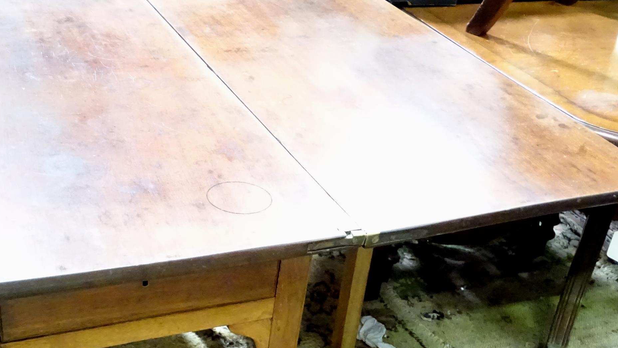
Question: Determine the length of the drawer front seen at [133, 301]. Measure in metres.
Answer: approximately 0.306 m

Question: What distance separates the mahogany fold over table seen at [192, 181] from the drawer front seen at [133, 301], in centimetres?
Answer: approximately 15.8 cm

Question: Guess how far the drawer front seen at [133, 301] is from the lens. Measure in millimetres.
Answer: approximately 1204 mm

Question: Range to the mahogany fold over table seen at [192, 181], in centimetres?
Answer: approximately 125.4 cm

